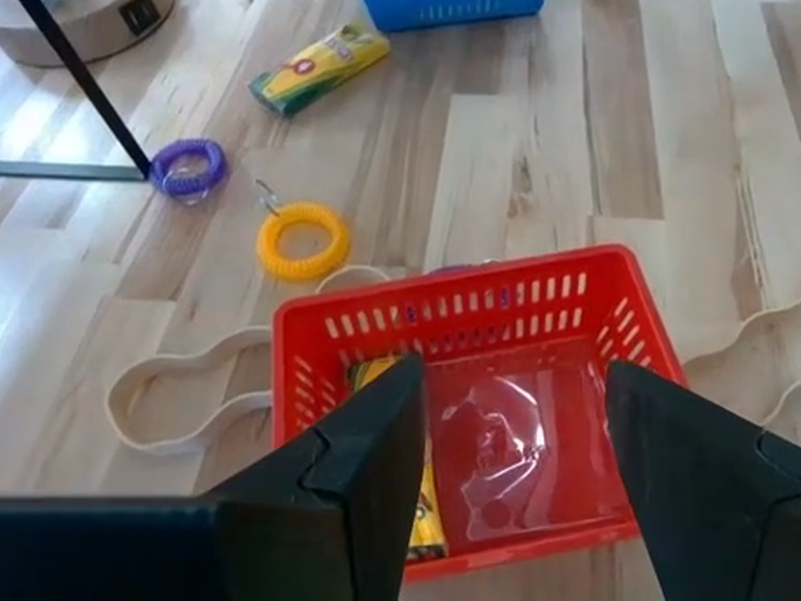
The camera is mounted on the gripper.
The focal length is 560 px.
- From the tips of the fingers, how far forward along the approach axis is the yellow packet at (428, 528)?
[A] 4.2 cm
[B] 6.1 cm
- B
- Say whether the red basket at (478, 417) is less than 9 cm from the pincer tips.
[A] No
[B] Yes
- A
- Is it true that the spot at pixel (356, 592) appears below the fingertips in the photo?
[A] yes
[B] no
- A
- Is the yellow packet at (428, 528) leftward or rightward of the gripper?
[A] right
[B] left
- B
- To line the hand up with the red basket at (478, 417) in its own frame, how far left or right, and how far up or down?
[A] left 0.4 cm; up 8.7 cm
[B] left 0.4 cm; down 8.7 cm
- B
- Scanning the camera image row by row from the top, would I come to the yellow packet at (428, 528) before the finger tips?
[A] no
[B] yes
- A
